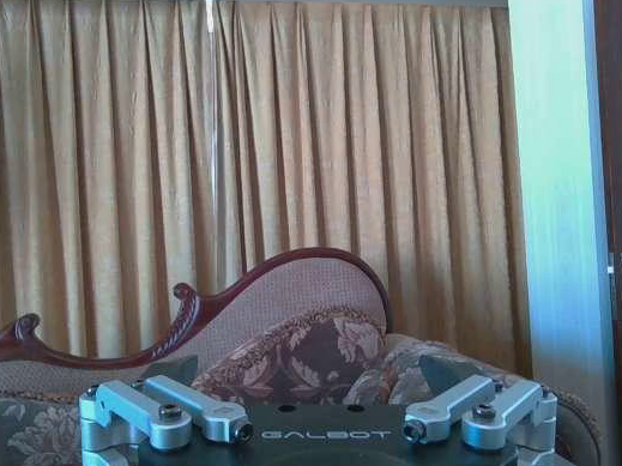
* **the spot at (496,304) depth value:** 8.5 ft
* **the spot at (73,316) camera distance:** 7.1 ft
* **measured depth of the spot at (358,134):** 8.3 ft
